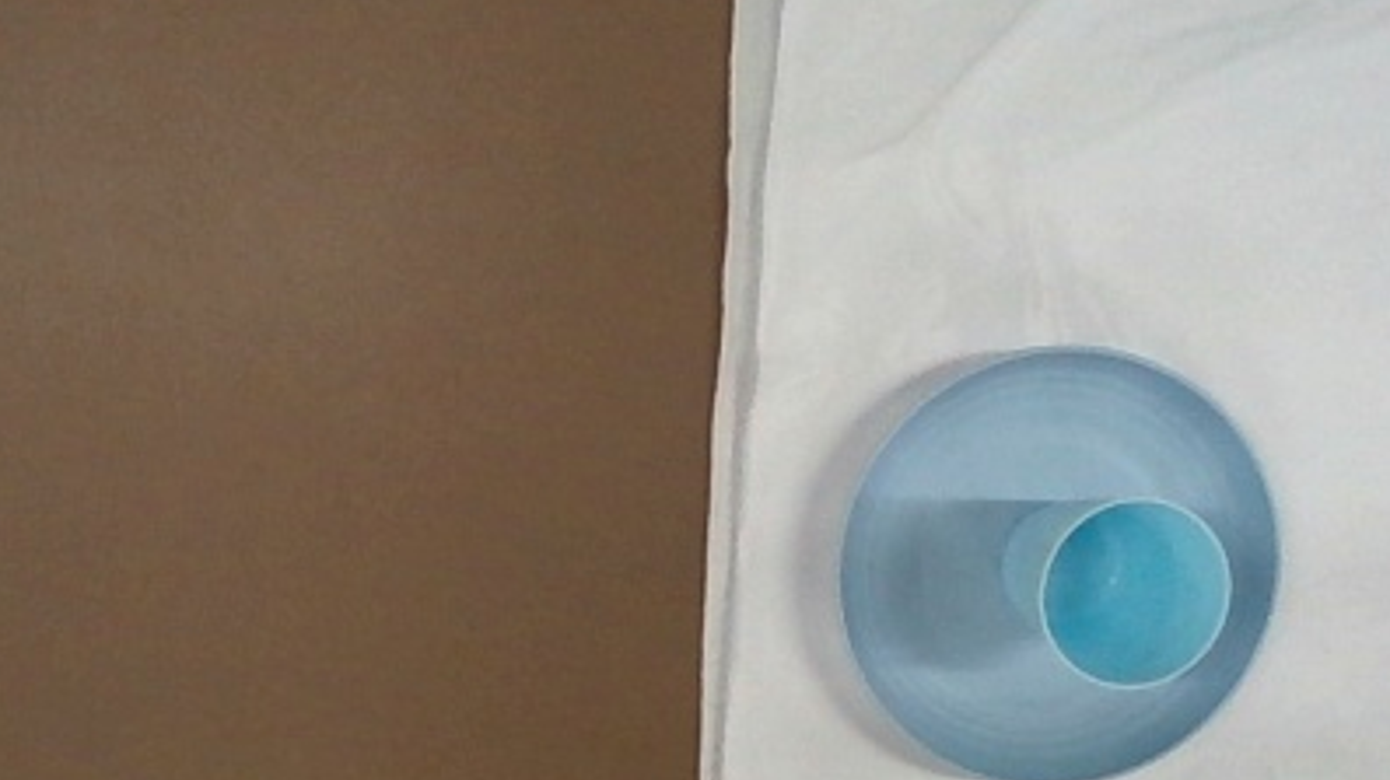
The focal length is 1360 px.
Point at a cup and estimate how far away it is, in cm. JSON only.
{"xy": [1122, 585], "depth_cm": 58.6}
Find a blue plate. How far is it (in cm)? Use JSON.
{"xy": [1034, 428], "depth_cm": 60.7}
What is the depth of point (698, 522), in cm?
61.7
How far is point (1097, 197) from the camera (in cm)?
59.5
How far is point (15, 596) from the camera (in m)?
0.620
